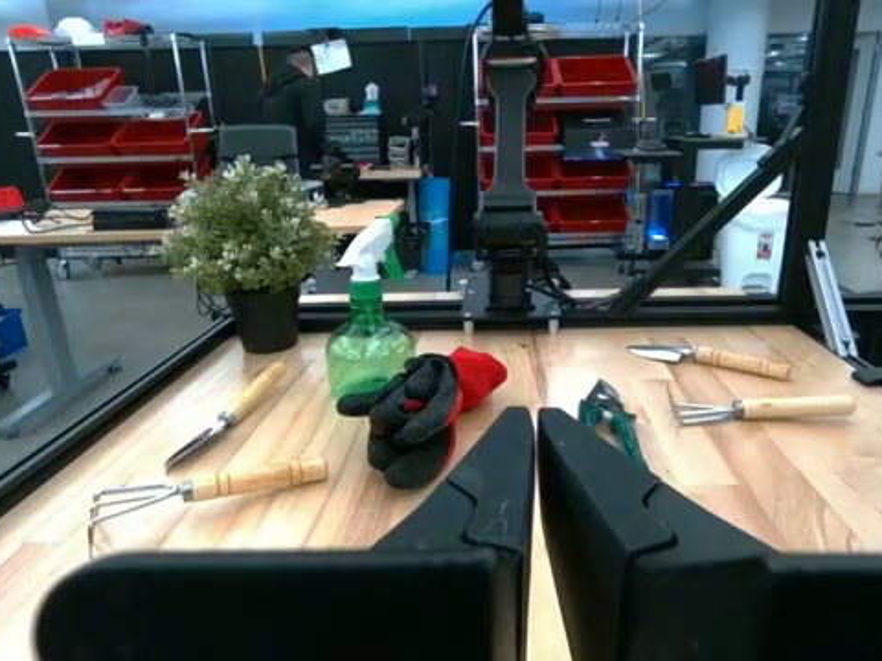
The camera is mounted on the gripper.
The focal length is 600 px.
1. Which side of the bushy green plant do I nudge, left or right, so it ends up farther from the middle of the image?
right
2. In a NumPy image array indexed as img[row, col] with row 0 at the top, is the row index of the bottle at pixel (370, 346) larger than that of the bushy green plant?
yes
